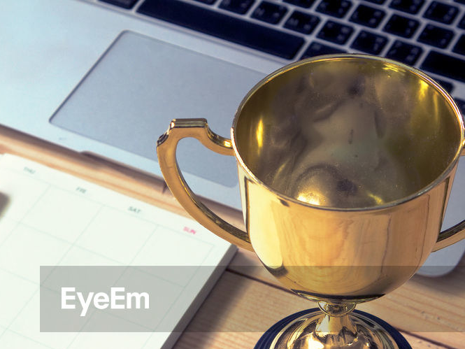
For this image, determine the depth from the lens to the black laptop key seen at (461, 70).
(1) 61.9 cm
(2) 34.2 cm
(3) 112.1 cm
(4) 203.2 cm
1
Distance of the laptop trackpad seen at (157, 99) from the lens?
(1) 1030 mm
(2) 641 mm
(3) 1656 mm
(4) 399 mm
2
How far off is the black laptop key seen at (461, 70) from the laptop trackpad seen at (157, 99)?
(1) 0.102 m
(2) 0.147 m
2
